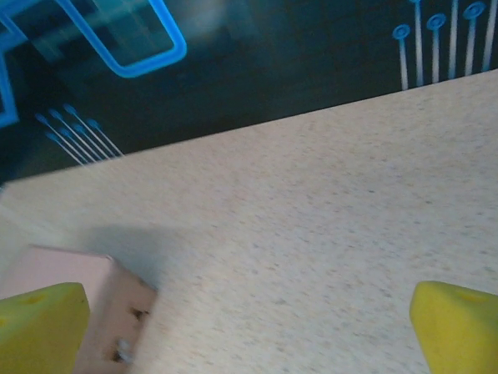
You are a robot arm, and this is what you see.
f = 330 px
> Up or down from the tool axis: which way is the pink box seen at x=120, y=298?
down
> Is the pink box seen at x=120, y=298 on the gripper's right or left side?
left
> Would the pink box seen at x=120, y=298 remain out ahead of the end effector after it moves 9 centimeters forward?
yes
